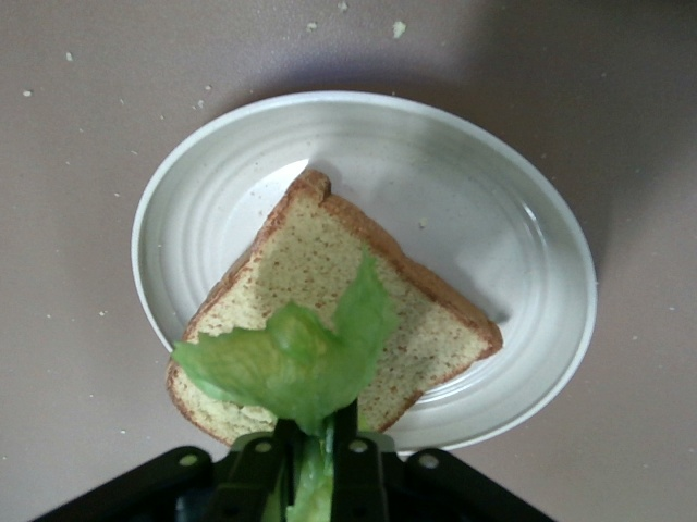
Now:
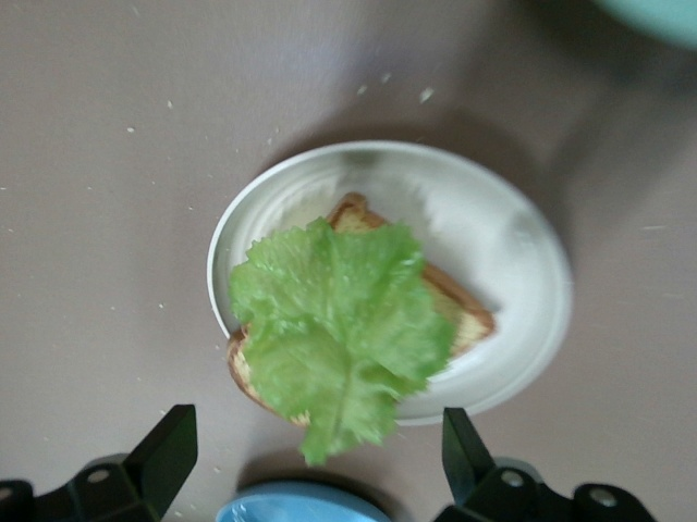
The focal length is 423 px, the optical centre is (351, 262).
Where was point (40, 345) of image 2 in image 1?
out of view
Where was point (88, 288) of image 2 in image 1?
[17, 293]
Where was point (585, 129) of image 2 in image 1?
[626, 70]
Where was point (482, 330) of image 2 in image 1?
[483, 345]
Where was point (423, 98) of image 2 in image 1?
[396, 33]
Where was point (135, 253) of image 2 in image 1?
[62, 252]
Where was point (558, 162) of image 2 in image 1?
[585, 120]
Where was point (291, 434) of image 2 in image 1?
hidden
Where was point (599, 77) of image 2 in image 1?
out of view
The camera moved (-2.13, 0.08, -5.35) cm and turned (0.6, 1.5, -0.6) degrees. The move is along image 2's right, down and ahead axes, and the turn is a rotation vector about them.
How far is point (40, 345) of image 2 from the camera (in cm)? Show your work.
Same point in image 1: out of view, so can't triangulate
Estimated depth ≈ 35.4 cm
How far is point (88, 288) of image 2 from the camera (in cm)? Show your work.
Same point in image 1: (17, 293)
Lens distortion: small
Without the rotation = (17, 293) rotated by (-0.6, -1.5, 0.6) degrees = (-2, 295)
Shift in x = -2 - 88 = -90 px
Pixels from centre = -2 - 351 = -353 px
Depth = (focal length · move right - pixels from centre · move ahead) / shift = (423 · (-2.13) - (-353) · (-5.35)) / (-90) = (-900.99 - 1888.55) / (-90) = -2789.54 / (-90) = 31.0 cm
